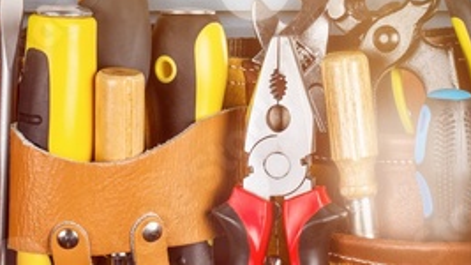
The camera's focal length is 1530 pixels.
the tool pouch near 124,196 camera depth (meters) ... 0.66
